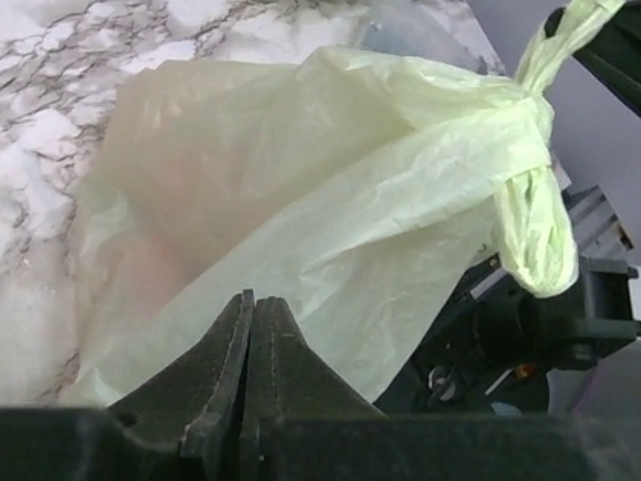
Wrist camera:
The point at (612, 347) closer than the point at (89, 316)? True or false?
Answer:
False.
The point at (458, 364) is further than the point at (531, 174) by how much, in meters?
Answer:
0.335 m.
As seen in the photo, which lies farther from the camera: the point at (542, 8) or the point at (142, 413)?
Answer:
The point at (542, 8).
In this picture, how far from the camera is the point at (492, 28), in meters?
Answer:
0.785 m.
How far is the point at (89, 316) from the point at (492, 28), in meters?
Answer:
0.638 m.
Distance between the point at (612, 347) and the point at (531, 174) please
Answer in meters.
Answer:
0.325 m.
